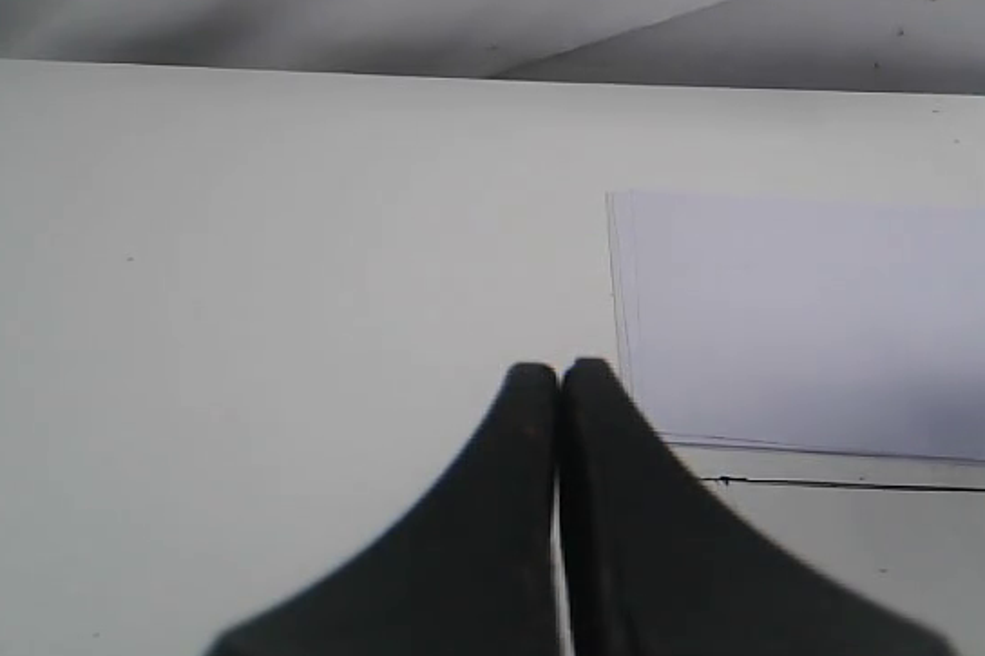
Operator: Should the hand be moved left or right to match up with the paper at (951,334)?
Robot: I'm going with right.
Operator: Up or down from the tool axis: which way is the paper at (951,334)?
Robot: The gripper should go down.
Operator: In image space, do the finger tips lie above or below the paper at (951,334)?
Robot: The finger tips appear below the paper at (951,334) in the shot.
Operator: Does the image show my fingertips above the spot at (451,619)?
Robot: Yes.
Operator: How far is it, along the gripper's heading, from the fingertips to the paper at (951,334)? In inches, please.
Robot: Roughly 11.9 in.
